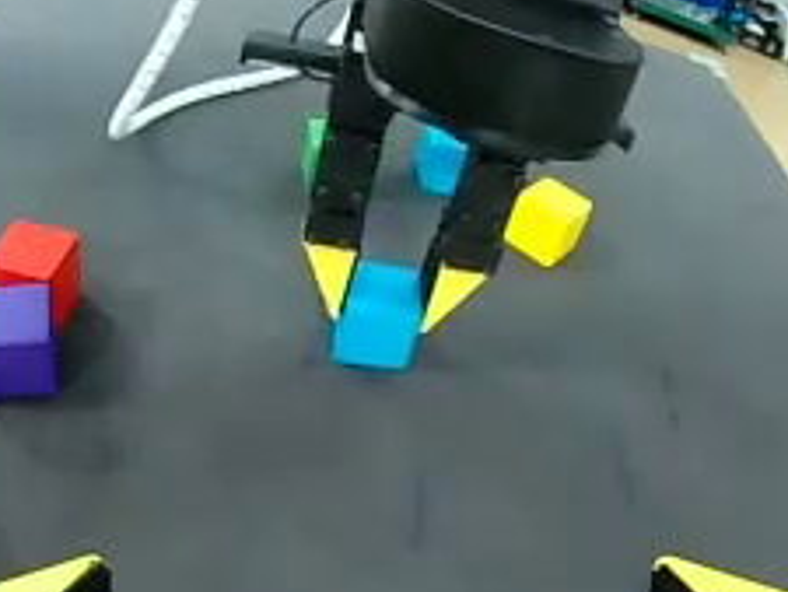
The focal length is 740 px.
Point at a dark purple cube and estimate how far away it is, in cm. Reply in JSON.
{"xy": [8, 317], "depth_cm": 23.3}
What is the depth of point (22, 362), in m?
0.23
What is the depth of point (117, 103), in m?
0.41
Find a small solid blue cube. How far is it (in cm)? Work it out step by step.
Pixel: (379, 320)
Opposite edges: (371, 369), (386, 265)
Size in pixels = √((386 - 371)² + (369 - 265)²) = 105 px
Physical size ≈ 4.2 cm
Distance = focal length × physical size / size in pixels = 740 × 4.2 / 105 = 29.6 cm
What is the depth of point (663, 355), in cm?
35.0
